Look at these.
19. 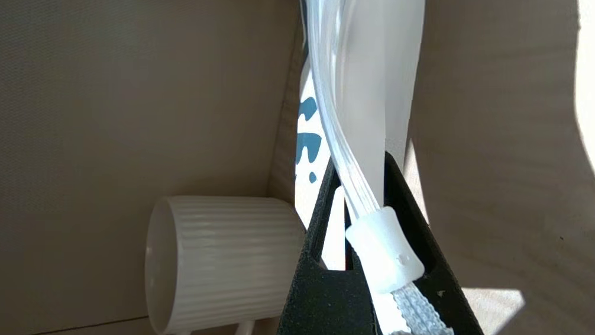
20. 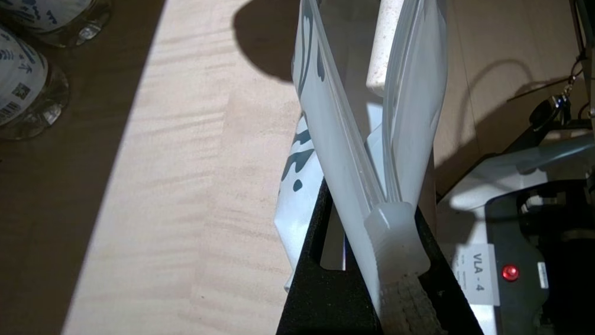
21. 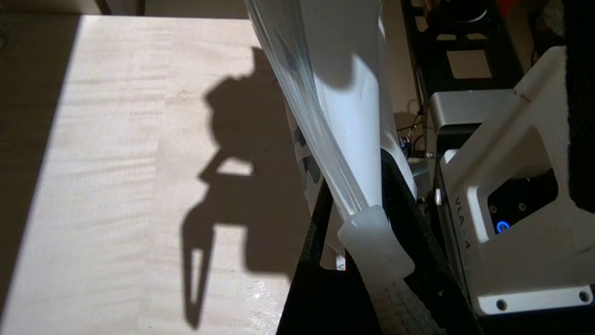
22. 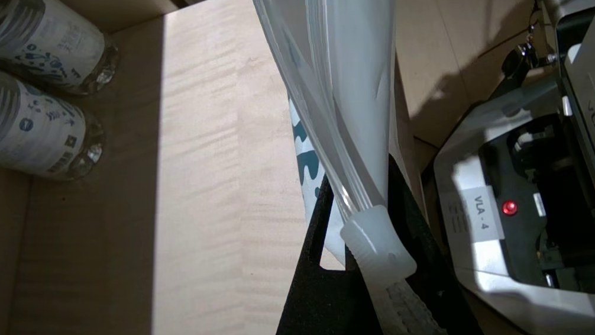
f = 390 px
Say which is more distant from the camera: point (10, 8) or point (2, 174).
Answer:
point (2, 174)
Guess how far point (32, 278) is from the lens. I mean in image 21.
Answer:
253 mm
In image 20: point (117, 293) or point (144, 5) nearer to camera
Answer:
point (117, 293)
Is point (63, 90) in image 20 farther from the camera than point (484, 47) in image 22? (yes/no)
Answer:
no
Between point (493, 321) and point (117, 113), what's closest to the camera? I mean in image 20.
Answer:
point (117, 113)
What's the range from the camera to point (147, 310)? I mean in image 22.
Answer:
301 mm
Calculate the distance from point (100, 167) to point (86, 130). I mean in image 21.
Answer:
35 mm
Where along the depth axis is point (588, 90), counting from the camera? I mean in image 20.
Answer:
370 mm
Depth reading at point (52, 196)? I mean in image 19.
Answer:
268 mm
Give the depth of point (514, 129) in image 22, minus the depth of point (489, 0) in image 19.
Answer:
537 mm
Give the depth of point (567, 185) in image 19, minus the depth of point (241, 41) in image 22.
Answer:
-202 mm
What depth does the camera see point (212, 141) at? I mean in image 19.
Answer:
309 mm
